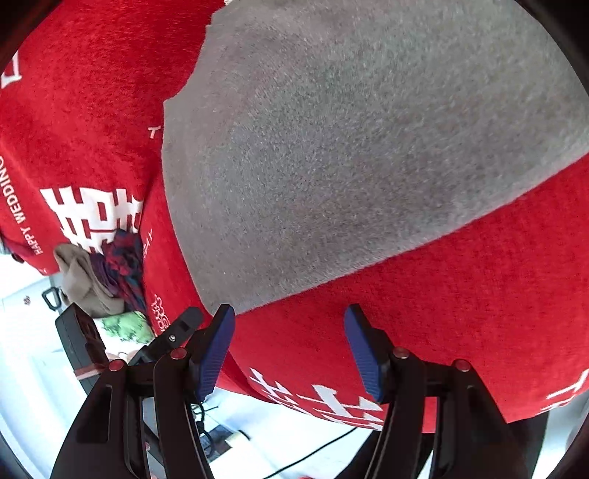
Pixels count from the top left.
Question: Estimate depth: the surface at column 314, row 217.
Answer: Approx. 4.5 in

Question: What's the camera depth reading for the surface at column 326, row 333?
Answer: Approx. 5.6 in

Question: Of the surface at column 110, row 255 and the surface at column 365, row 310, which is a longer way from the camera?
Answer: The surface at column 110, row 255

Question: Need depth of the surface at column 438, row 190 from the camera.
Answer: Approx. 2.8 in

